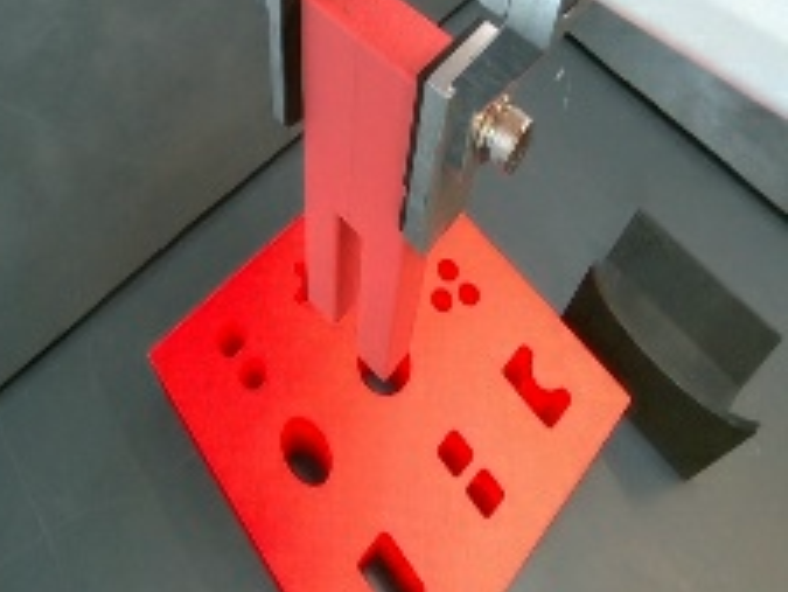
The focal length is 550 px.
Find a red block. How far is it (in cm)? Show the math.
Location: (401, 460)
Edges: (261, 552), (541, 298)
Size in pixels = √((541 − 261)² + (552 − 298)²) = 378 px
Real size ≈ 22.9 cm
Distance from the camera = focal length × real size ÷ size in pixels = 550 × 22.9 ÷ 378 = 33.3 cm
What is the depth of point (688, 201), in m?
0.493
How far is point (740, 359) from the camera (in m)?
0.409
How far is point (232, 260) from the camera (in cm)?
45.4
